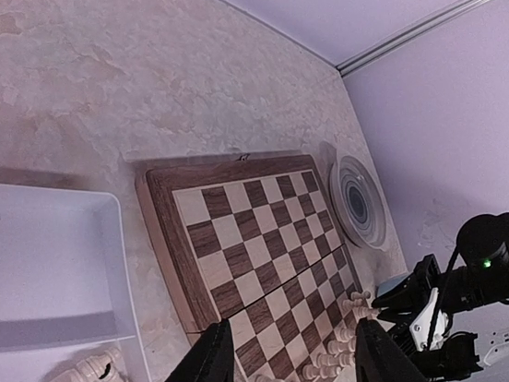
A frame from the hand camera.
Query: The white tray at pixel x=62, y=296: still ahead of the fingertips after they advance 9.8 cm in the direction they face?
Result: nope
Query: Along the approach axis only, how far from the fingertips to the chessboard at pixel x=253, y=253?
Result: approximately 19.2 cm
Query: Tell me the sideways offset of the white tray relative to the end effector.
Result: 16.3 cm left
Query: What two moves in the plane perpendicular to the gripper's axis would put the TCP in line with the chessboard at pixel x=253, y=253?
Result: 3.7 cm left, 12.5 cm down
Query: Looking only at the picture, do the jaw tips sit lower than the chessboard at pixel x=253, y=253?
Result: yep
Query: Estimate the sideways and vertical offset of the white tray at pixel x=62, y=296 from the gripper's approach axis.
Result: 16.3 cm left, 7.0 cm down
